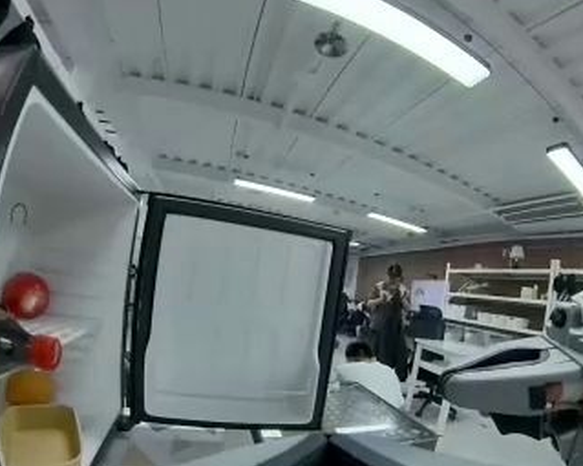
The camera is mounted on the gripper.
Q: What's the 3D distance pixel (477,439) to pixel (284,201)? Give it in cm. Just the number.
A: 437.0
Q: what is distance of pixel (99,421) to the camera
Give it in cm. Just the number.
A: 38.5
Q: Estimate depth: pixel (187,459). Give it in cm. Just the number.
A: 39.0
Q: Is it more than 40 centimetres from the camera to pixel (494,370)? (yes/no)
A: No.
